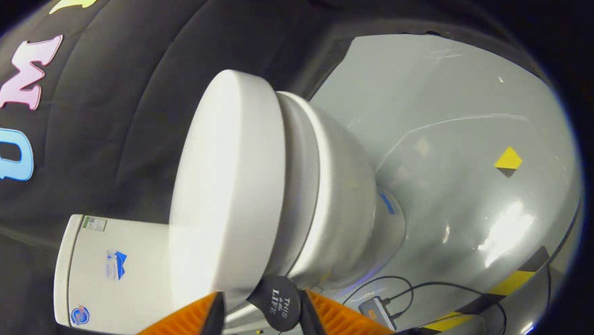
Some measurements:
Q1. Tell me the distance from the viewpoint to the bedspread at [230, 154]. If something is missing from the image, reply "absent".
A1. absent

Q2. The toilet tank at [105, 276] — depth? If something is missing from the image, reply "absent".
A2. 0.284 meters.

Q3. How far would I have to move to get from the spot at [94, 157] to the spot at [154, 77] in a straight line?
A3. 0.437 meters.

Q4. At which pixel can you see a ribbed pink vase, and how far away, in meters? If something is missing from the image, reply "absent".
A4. absent

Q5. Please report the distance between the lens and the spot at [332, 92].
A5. 0.753 meters.

